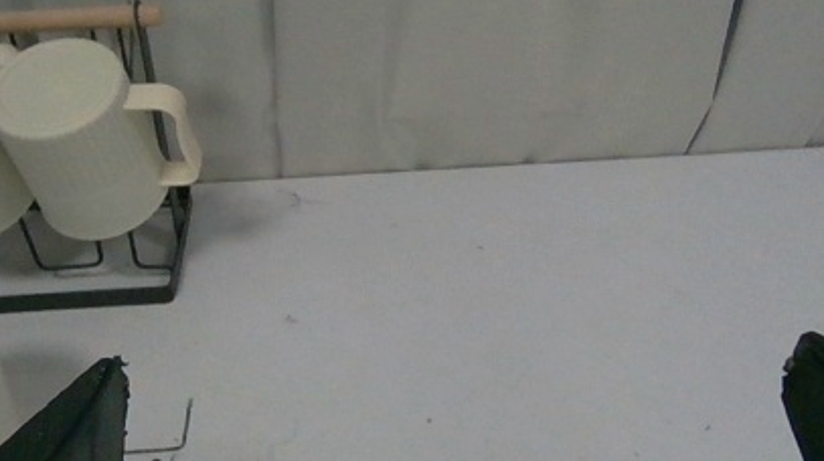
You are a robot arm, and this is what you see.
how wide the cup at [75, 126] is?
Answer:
Approx. 94 mm
